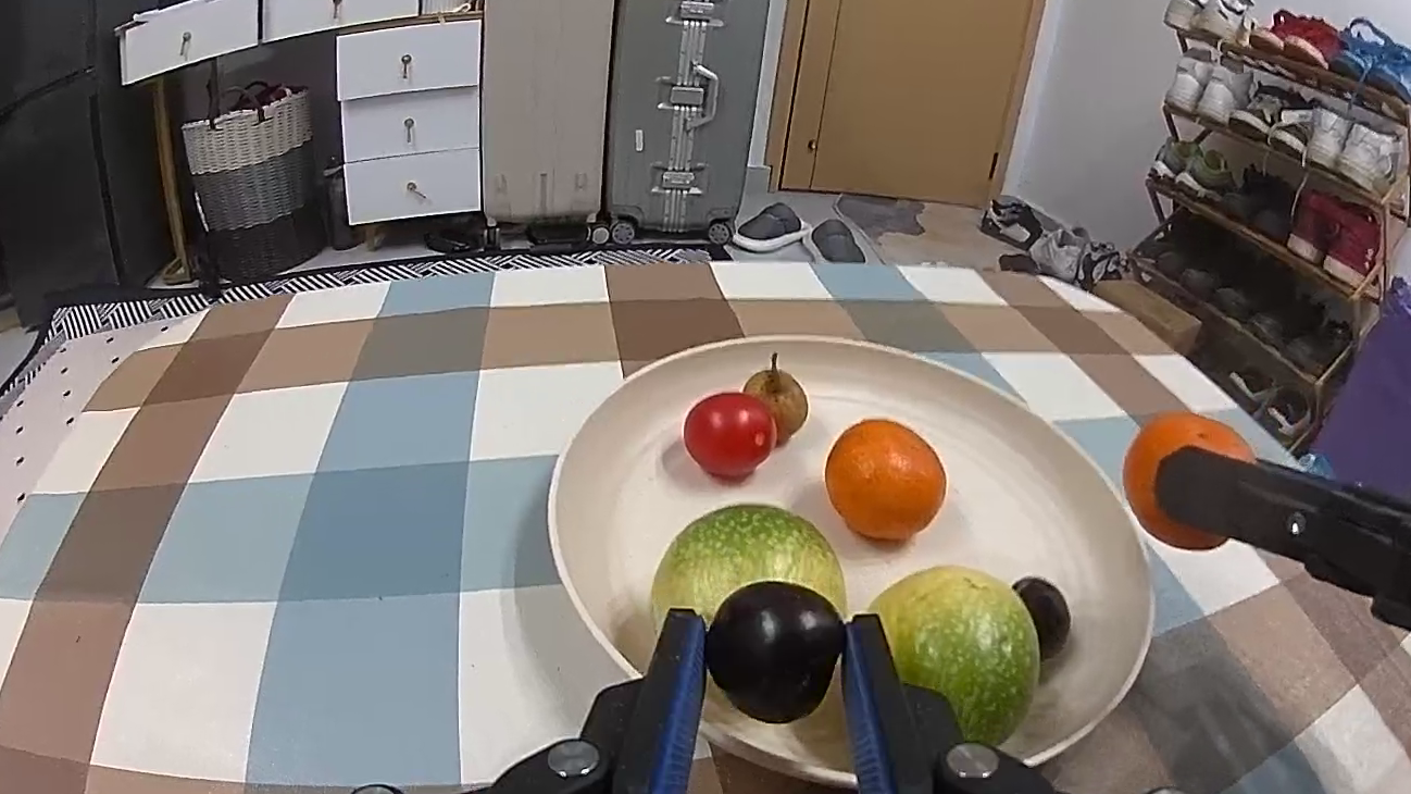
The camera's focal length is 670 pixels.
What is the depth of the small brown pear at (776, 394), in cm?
24.9
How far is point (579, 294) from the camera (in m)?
0.351
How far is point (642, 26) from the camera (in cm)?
124.7
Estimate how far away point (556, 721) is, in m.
0.161
